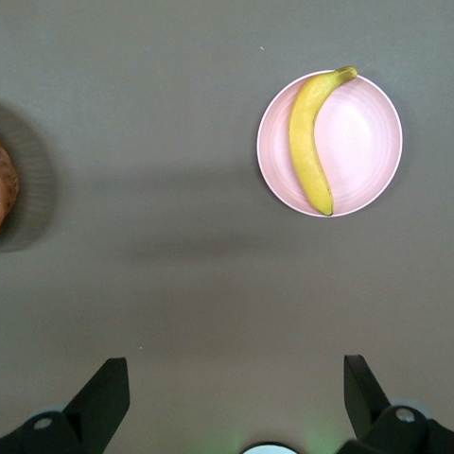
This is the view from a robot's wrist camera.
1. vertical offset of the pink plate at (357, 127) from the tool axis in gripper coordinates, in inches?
6.2 inches up
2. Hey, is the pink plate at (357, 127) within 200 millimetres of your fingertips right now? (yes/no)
no
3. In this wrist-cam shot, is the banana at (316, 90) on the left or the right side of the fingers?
right
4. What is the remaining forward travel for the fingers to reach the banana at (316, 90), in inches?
12.7 inches
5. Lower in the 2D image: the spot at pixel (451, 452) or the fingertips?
the spot at pixel (451, 452)
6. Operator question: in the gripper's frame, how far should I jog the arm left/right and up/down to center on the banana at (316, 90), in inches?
3.3 inches right, 7.8 inches up
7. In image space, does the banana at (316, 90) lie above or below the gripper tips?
above
